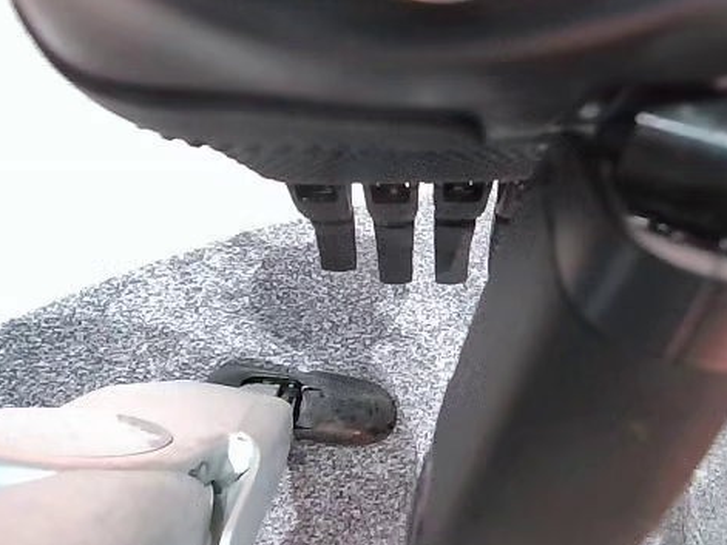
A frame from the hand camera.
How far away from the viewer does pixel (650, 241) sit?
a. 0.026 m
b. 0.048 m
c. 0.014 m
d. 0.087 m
b.
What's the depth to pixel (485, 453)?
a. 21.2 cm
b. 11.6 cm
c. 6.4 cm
c.
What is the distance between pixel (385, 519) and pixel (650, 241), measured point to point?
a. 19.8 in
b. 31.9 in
a.
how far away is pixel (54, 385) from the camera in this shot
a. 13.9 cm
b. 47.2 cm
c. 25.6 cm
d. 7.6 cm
b.
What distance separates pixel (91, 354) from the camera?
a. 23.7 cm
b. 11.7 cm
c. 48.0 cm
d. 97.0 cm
c.
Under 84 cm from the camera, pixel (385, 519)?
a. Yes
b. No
a.
